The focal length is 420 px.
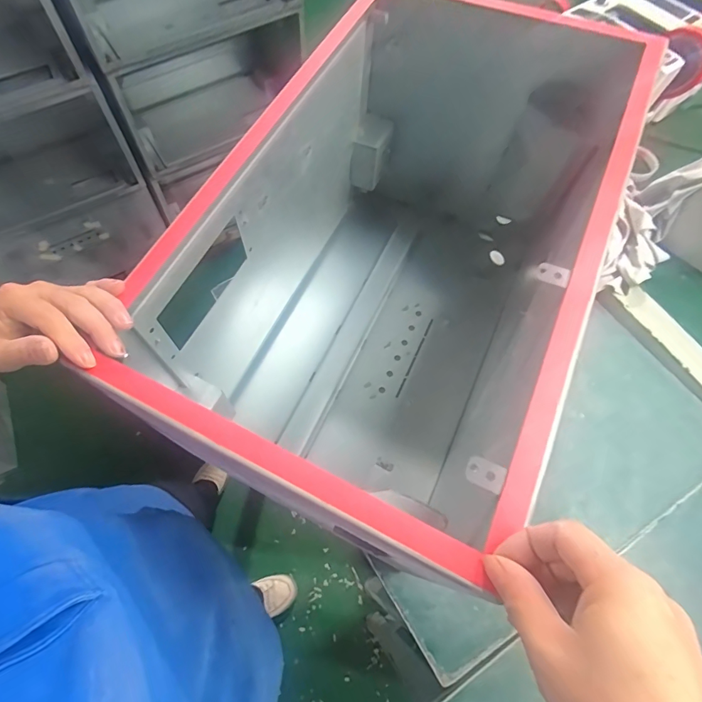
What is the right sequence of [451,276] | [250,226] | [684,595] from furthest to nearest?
1. [451,276]
2. [684,595]
3. [250,226]

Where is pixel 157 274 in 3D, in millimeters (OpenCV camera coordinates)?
(-150, -59, 312)

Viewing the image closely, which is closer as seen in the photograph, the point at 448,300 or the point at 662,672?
the point at 662,672

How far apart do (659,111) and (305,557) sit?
1.278 m

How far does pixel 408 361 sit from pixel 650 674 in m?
0.479

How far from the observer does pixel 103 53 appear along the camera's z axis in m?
0.929

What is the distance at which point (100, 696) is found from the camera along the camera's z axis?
0.181 metres

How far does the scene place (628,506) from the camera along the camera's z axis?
1.836ft

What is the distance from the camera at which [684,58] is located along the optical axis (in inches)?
28.52

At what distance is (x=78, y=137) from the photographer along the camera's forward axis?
1.154m

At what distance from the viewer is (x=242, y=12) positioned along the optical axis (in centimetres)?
109.5

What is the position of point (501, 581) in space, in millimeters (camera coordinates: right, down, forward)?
(72, 112, 212)

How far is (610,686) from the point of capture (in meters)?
0.155

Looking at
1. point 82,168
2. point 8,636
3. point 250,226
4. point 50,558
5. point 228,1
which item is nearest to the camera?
point 8,636

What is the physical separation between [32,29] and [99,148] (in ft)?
1.287

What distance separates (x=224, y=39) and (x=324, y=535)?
1464mm

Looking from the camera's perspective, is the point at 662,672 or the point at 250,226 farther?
the point at 250,226

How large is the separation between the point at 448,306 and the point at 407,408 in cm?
17.9

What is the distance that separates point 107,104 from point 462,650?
1.275 metres

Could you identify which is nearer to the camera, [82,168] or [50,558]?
[50,558]

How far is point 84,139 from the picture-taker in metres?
1.167

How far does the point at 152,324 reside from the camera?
0.331m

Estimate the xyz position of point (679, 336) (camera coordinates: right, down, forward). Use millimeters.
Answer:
(464, -20, 649)
